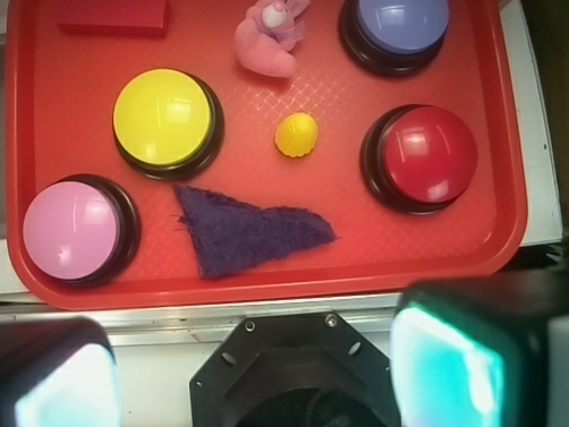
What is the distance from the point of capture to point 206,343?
32.3 cm

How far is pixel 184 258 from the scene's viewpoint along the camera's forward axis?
0.316m

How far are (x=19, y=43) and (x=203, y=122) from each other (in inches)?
7.59

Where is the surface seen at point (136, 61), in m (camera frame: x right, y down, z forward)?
(-0.132, -0.136, 0.321)

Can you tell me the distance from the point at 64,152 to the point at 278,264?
0.213m

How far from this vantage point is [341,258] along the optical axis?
32.6 cm

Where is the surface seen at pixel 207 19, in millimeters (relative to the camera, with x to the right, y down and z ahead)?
(-68, -175, 327)

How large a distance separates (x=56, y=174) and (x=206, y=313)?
0.592ft

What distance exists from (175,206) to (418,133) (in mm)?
208

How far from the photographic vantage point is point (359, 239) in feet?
1.075

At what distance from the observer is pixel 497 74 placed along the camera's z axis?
329 millimetres

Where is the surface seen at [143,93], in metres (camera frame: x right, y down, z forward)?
(-0.110, -0.094, 0.282)

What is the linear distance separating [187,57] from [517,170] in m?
0.306

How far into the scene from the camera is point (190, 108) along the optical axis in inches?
11.24

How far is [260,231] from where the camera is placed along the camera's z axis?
31.5 cm

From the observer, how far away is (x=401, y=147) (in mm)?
295

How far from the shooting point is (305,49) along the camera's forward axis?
1.086 ft

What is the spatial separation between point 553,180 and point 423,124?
17.0 cm
